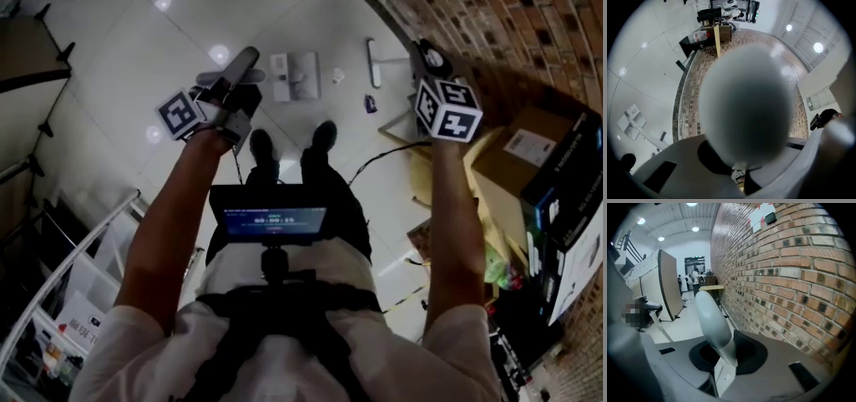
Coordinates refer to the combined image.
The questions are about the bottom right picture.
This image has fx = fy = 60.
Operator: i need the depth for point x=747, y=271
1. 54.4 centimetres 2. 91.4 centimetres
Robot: 1
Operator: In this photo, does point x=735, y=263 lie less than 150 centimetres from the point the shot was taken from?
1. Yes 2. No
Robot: 1
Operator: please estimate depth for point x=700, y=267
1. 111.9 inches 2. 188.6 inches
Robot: 2
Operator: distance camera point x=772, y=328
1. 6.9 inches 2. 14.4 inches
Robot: 2
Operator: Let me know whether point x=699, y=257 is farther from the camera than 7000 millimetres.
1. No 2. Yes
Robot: 1
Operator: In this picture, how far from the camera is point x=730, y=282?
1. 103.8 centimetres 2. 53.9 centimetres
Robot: 1
